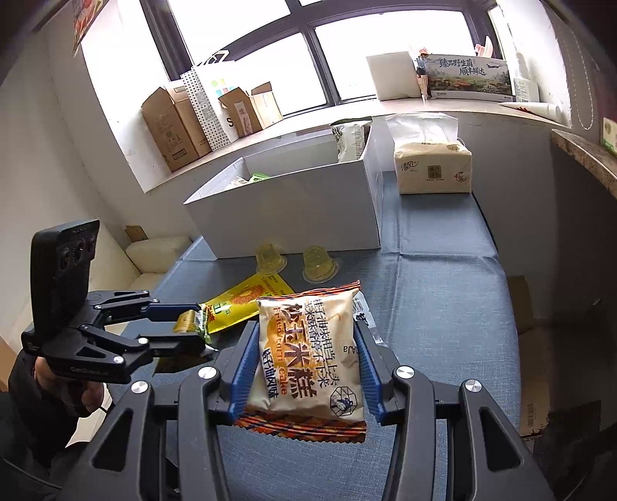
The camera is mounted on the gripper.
Q1. I need to know if the spot at (x=227, y=252) is closer than 20in to the camera.
(A) Yes (B) No
A1. A

Q2. How long would a straight line from the spot at (x=204, y=396) to the spot at (x=297, y=311) be?
(A) 0.9in (B) 2.4in (C) 1.4in
A2. B

Q3. Less than 3in between the lens and the spot at (x=375, y=454)?
(A) Yes (B) No
A3. B

Q4. Guess how far the spot at (x=263, y=223) is from the lens.
(A) 2.7in (B) 12.7in (C) 27.8in (D) 5.8in
A4. B

Q5. How far from the camera would you say the spot at (x=297, y=311) is?
(A) 8.9in (B) 4.4in
A5. B

Q6. Can you tell how far the spot at (x=433, y=258) is from the camera?
(A) 1.0in (B) 2.2in (C) 4.7in (D) 9.9in
A6. D

